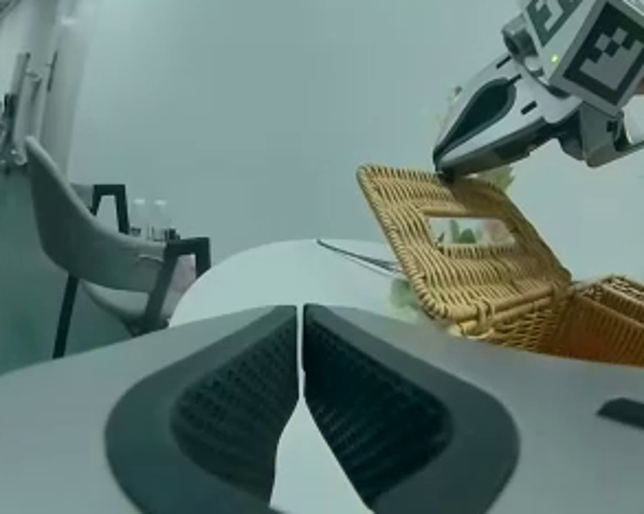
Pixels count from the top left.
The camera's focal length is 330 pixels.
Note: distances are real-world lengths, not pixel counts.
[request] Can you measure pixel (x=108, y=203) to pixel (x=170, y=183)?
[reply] 24.1 cm
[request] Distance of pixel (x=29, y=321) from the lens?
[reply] 111.9 cm
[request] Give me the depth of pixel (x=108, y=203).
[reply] 107.7 cm
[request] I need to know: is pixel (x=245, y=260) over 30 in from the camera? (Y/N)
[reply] N
